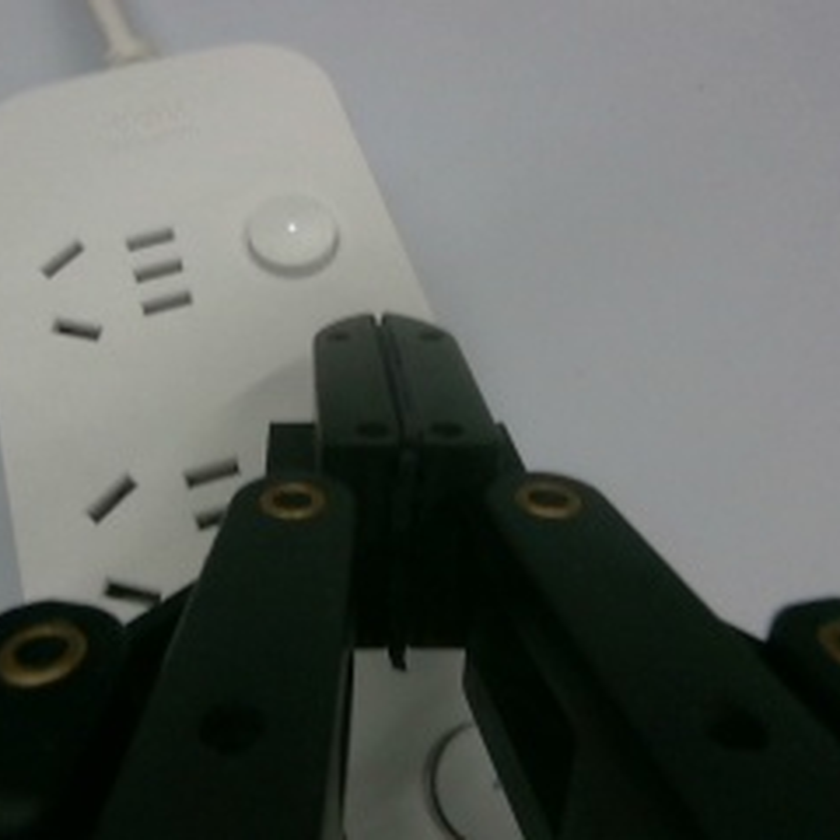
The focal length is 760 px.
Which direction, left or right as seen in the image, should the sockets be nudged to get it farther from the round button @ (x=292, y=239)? left
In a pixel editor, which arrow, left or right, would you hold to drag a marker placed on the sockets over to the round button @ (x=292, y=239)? right
